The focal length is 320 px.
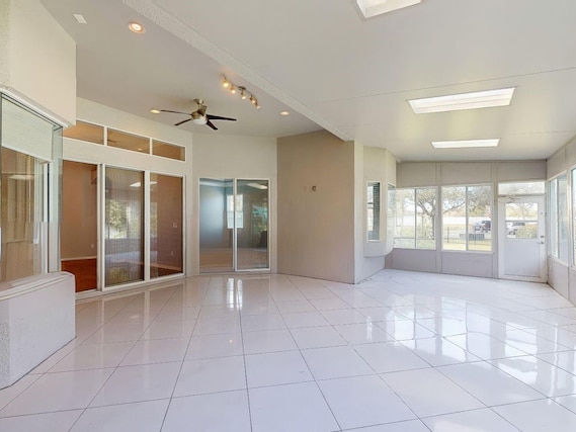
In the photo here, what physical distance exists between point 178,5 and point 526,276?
328 inches

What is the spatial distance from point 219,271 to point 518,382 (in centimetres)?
616

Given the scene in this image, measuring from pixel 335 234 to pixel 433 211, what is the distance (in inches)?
121

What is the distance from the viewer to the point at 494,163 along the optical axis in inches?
290

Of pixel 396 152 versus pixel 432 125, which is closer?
pixel 432 125

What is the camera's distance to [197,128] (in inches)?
273

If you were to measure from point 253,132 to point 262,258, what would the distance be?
9.93 feet

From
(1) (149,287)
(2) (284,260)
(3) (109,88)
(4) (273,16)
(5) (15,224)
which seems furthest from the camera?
(2) (284,260)

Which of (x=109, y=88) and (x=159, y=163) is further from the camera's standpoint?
(x=159, y=163)

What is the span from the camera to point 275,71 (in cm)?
345

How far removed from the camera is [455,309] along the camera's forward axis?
4889 millimetres

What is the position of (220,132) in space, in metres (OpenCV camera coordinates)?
(-1.54, -1.92, 7.20)

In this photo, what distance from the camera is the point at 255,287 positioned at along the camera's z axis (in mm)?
6225

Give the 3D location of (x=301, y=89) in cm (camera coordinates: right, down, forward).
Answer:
(16, -156, 389)

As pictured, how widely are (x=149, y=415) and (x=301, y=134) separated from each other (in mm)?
6142

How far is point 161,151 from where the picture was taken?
22.0ft

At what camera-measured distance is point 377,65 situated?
10.6 ft

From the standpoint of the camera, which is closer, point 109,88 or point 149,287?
point 109,88

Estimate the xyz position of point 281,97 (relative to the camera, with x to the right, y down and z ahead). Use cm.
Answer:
(-8, -156, 415)

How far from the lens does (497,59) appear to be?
302cm

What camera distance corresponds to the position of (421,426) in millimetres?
2240

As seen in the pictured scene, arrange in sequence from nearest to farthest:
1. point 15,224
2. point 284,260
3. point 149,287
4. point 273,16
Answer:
point 273,16 < point 15,224 < point 149,287 < point 284,260

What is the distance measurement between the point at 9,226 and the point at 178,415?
2573 millimetres
